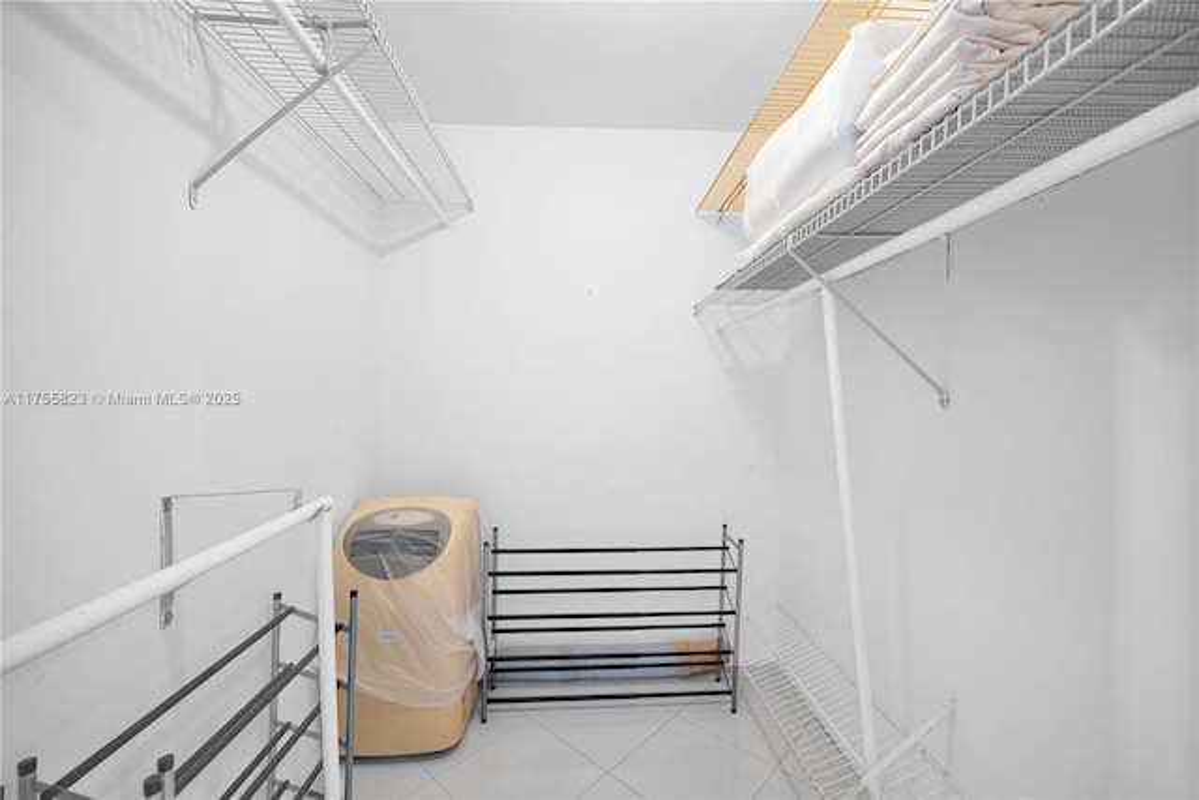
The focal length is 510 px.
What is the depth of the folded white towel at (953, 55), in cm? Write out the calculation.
Edges: (854, 123), (1029, 33)
Actual size ≈ 28.8 cm
Apparent size = √((1029 − 854)² + (123 − 33)²) = 197 px
Distance from the camera = focal length × actual size ÷ apparent size = 510 × 28.8 ÷ 197 = 74.6 cm
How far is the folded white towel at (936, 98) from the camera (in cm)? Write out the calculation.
Edges: (859, 160), (977, 63)
Actual size ≈ 24.5 cm
Apparent size = √((977 − 859)² + (160 − 63)²) = 153 px
Distance from the camera = focal length × actual size ÷ apparent size = 510 × 24.5 ÷ 153 = 81.7 cm
